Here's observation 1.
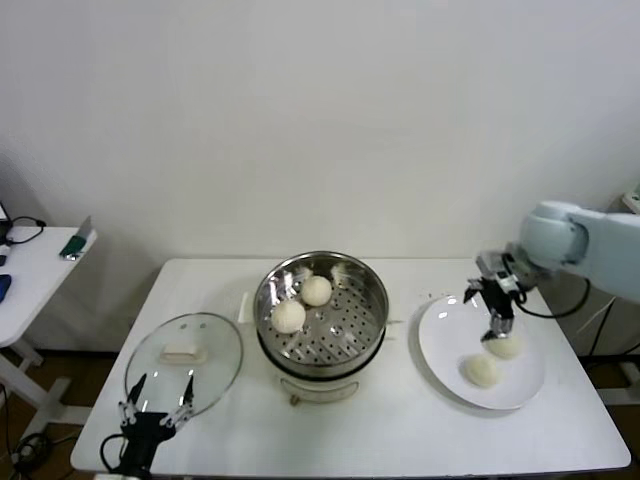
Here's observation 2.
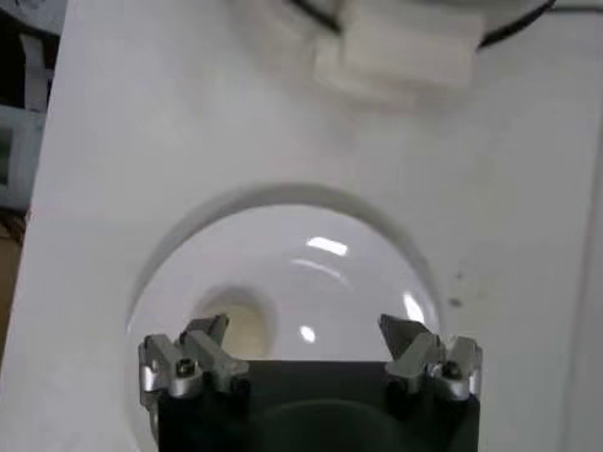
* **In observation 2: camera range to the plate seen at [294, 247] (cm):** 40.1
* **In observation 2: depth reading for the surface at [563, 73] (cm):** 47.2
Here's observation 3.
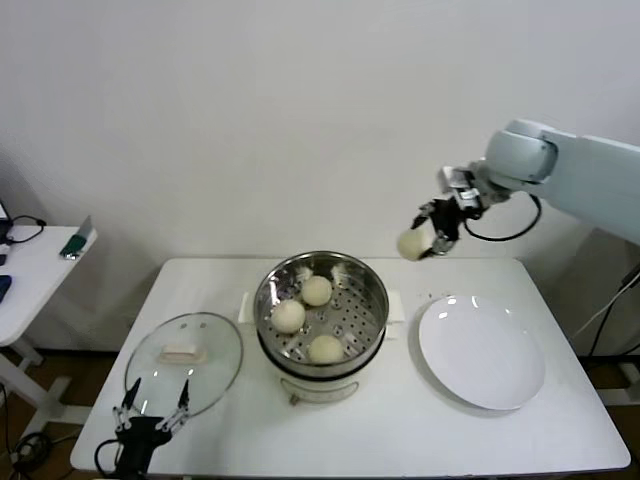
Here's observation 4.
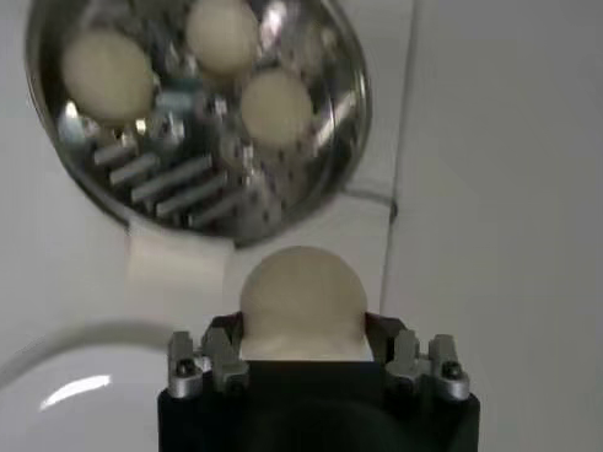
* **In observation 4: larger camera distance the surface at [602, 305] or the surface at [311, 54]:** surface at [602, 305]
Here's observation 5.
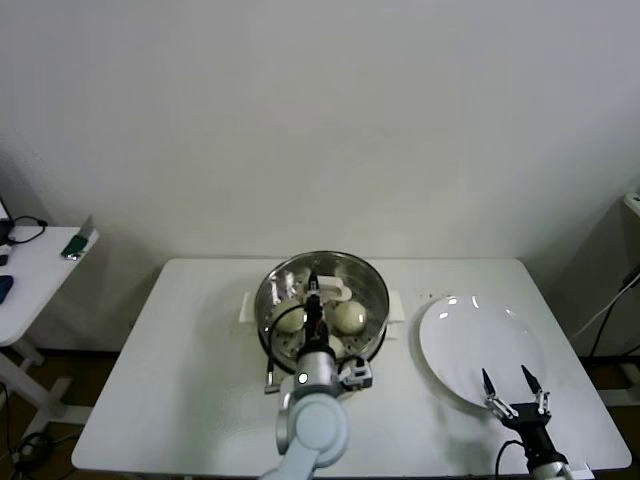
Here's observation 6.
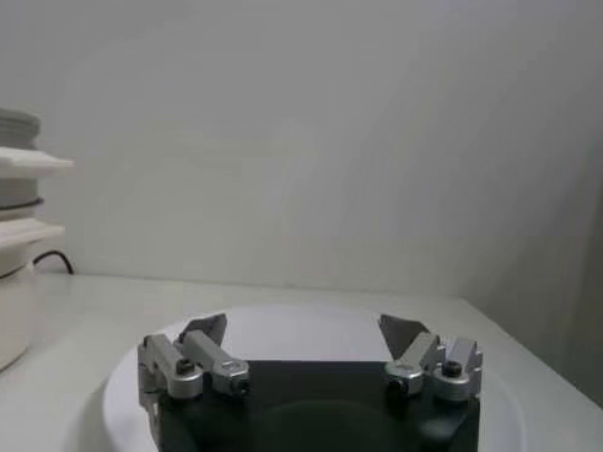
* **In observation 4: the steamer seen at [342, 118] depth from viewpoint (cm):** 39.7
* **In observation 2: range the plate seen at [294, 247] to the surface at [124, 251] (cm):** 16.4
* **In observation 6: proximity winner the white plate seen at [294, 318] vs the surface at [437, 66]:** white plate seen at [294, 318]
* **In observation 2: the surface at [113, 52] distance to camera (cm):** 39.1
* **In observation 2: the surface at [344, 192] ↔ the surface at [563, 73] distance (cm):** 29.2
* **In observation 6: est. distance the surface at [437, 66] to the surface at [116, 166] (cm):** 51.6
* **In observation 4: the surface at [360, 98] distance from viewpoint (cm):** 39.3
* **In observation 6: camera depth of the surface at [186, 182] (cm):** 64.0
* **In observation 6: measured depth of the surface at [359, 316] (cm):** 49.2
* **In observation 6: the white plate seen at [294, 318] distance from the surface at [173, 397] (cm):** 33.3
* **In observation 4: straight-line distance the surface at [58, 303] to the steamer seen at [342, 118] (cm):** 37.5
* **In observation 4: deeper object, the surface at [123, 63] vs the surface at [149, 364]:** surface at [149, 364]
